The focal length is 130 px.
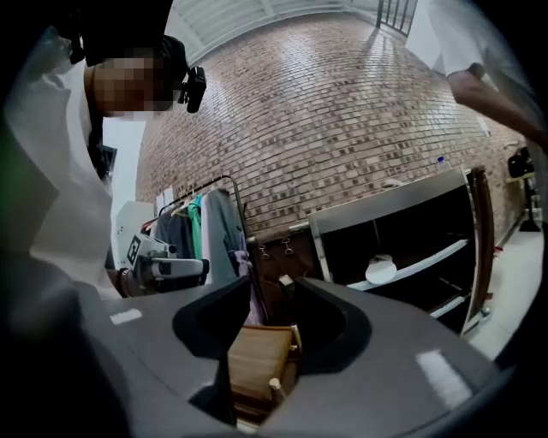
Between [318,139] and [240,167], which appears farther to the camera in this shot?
[240,167]

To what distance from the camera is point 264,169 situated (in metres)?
1.044

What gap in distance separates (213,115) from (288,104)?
3.360 ft

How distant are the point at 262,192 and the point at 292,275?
72.1 cm

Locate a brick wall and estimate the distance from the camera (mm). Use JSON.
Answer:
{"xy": [343, 112], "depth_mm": 862}

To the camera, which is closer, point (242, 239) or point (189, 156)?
point (242, 239)

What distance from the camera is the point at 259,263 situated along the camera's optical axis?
1.728 feet

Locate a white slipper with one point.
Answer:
[380,270]

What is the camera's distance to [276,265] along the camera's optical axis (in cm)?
49.2

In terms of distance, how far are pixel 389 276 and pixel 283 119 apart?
1.355 metres

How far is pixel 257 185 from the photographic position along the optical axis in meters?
1.050

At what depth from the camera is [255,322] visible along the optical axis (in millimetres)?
542

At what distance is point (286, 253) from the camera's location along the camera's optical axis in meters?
0.478

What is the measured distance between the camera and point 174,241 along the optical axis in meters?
0.757

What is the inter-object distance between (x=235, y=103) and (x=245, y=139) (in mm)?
646

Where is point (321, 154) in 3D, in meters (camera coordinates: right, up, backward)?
(0.360, 0.479, -0.906)

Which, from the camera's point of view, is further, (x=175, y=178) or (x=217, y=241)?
(x=175, y=178)

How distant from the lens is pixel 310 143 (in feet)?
3.082

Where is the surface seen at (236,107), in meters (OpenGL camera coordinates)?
(-0.446, 1.293, -1.229)
